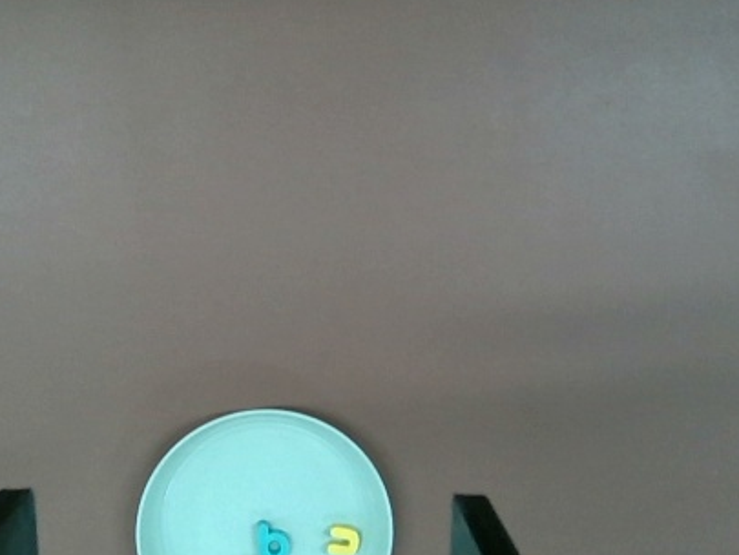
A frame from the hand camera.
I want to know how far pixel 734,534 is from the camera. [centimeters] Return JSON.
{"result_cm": 62.6}
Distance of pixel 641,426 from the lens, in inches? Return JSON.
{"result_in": 23.8}
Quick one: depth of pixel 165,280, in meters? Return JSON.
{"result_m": 0.538}
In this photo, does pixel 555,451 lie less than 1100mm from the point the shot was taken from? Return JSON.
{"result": true}
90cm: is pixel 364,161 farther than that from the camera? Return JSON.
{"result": false}
